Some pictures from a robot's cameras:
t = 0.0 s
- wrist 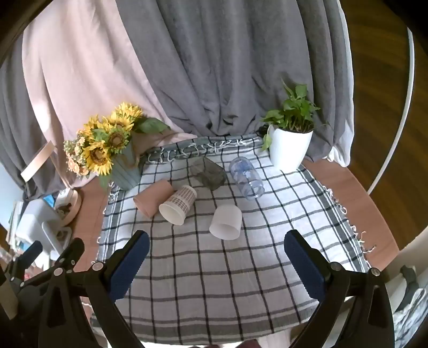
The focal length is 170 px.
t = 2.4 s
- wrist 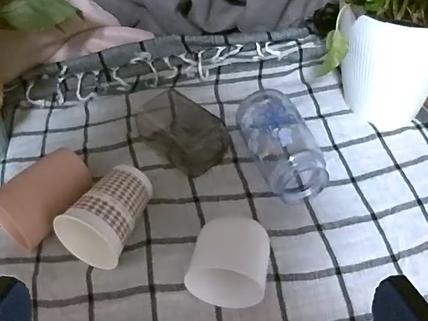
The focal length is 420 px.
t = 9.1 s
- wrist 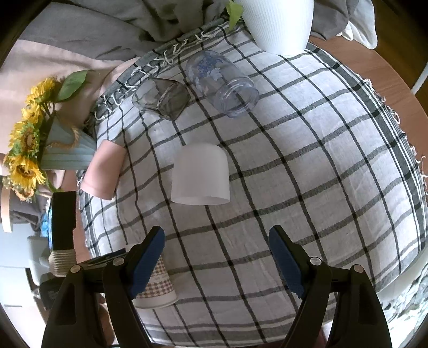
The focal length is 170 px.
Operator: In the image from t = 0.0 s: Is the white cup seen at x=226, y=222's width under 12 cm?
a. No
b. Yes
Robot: b
